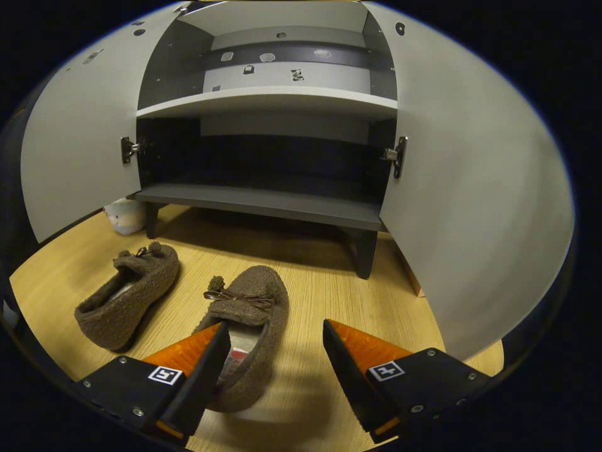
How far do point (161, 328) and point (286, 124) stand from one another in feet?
1.828

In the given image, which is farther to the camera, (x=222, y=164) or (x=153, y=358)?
(x=222, y=164)

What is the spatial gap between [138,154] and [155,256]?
24.1cm

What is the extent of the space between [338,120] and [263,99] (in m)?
0.267

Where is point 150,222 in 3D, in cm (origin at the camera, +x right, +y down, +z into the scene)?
(-31.9, -1.1, 33.6)

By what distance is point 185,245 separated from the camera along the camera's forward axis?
0.353 meters

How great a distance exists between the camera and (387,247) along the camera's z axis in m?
0.427

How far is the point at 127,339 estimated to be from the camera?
5.04 inches

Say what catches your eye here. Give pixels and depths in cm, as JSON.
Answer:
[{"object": "wooden floor", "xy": [328, 295], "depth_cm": 28.3}, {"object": "cabinet", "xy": [259, 200], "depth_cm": 31.0}]

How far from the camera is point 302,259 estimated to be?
1.178ft

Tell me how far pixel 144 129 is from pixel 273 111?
0.954 feet

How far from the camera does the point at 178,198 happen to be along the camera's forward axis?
0.957 ft

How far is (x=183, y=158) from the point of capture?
17.04 inches

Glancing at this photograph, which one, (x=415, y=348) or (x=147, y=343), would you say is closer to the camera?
(x=147, y=343)

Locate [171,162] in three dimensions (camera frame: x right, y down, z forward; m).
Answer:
(-0.309, -0.180, 0.388)

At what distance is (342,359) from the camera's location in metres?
0.092

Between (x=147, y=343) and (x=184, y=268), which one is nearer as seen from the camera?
(x=147, y=343)

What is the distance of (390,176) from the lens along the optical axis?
23.4cm
